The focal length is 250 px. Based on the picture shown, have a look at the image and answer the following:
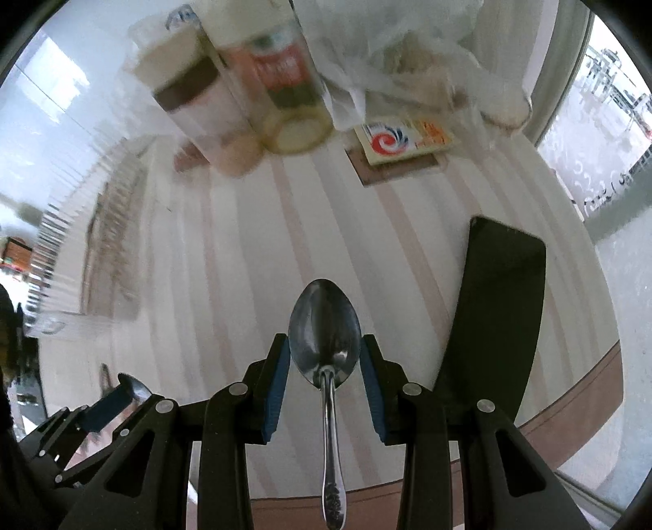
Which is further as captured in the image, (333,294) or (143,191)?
(143,191)

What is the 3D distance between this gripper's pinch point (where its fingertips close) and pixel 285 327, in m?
0.072

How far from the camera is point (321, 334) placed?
0.125 m

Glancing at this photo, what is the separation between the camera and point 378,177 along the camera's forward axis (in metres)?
0.214

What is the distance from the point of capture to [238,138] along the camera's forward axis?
19.7 cm

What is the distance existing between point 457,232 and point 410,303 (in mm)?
74

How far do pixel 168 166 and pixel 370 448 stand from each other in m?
0.394

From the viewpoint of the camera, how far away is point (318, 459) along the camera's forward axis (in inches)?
6.33

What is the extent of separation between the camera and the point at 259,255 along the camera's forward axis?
0.705 feet

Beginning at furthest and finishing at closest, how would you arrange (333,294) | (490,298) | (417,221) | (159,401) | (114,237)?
(114,237) → (417,221) → (490,298) → (333,294) → (159,401)

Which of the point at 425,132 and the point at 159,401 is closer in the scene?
the point at 159,401

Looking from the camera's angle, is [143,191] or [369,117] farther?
[143,191]

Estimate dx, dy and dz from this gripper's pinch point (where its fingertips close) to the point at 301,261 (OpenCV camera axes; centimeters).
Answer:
(-2.0, -4.8, 7.7)

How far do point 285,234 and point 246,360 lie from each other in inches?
4.43

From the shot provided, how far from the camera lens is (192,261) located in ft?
0.746

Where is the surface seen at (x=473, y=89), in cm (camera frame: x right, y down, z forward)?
(14.0, -17.5, 15.6)

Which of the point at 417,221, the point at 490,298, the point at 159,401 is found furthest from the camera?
the point at 417,221

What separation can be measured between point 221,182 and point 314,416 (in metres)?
0.246

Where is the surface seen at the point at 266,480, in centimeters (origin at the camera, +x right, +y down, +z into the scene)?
(-5.1, 17.9, 16.1)

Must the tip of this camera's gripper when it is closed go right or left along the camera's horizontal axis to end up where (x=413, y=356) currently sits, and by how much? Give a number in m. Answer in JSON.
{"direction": "right", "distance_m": 0.064}

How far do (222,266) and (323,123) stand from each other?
17.6 cm

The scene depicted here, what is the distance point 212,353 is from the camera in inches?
7.87

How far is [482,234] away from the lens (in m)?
0.175

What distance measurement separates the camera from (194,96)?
0.137 m

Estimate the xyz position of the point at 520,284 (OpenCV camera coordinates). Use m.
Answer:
(0.159, 0.007, 0.158)

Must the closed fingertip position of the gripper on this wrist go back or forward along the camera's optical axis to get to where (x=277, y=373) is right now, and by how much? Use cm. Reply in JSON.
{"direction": "back", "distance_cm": 3.9}

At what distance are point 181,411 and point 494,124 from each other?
0.966 ft
